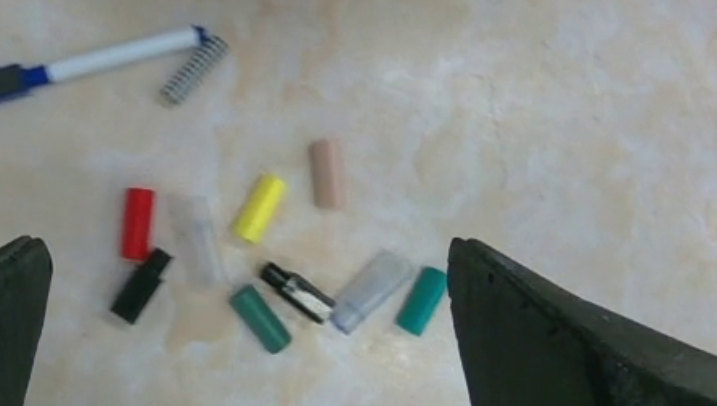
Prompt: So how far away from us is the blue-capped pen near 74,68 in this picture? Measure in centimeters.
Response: 28.4 centimetres

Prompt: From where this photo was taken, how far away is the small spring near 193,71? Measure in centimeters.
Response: 29.9 centimetres

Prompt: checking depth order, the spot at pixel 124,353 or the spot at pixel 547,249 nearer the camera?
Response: the spot at pixel 124,353

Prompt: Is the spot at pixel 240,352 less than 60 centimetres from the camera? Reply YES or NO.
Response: YES

